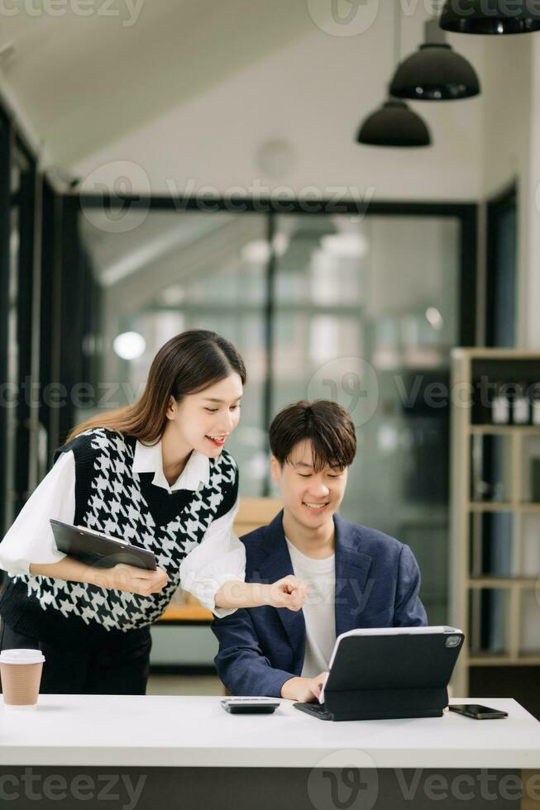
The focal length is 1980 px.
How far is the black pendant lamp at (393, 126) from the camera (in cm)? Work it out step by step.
Edges: (355, 136), (431, 136)
True size across the view ≈ 33.0 cm
Size in pixels = 431 − 355 = 76 px
Depth = focal length × true size ÷ size in pixels = 1980 × 33.0 ÷ 76 = 859.7 cm
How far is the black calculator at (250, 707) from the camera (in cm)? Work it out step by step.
Edges: (222, 706), (279, 706)
True size across the view ≈ 10.6 cm
Size in pixels = 279 − 222 = 57 px
Depth = focal length × true size ÷ size in pixels = 1980 × 10.6 ÷ 57 = 368.2 cm
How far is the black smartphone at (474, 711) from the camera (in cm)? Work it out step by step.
Edges: (448, 710), (508, 714)
True size across the view ≈ 11.4 cm
Size in pixels = √((508 − 448)² + (714 − 710)²) = 60 px
Depth = focal length × true size ÷ size in pixels = 1980 × 11.4 ÷ 60 = 376.2 cm
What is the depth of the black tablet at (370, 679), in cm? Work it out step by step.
Edges: (296, 705), (448, 698)
True size across the view ≈ 27.6 cm
Size in pixels = √((448 − 296)² + (705 − 698)²) = 152 px
Depth = focal length × true size ÷ size in pixels = 1980 × 27.6 ÷ 152 = 359.5 cm
